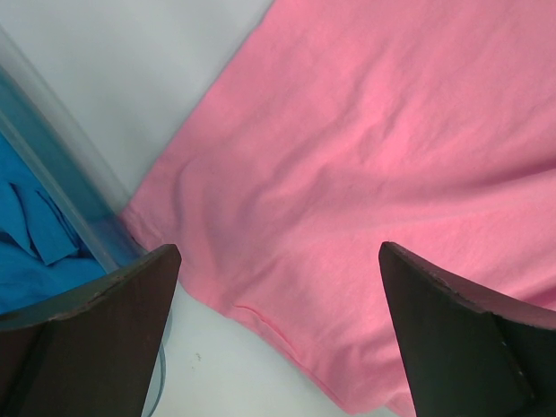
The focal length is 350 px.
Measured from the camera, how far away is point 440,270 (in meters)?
0.11

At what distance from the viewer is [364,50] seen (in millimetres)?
241

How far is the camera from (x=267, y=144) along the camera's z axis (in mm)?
266

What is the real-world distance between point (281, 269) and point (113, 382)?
0.20 m

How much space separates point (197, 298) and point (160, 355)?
0.240 feet

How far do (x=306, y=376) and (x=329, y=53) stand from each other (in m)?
0.26

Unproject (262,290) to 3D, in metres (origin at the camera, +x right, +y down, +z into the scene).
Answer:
(-0.013, 0.068, 0.290)

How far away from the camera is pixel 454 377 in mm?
87

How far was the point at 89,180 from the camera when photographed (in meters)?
0.30

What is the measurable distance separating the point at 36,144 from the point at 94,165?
0.153 ft

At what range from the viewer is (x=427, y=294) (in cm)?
10.2

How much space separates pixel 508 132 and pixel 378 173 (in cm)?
8.9

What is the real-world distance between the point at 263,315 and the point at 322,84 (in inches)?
7.44

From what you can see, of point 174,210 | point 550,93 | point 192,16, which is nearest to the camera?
point 550,93

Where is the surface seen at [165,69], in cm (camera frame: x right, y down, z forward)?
(-8.7, -10.7, 27.0)

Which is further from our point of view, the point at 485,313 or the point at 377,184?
the point at 377,184

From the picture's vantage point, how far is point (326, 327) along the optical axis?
28.5 cm

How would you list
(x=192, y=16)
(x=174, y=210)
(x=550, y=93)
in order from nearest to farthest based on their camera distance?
(x=550, y=93)
(x=192, y=16)
(x=174, y=210)

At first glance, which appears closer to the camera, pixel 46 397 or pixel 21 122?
pixel 46 397

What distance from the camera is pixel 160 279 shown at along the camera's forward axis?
12.8 cm

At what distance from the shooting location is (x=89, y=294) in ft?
0.30

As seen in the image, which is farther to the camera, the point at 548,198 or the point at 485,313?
the point at 548,198

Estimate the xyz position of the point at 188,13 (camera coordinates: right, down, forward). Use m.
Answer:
(-0.066, -0.144, 0.258)
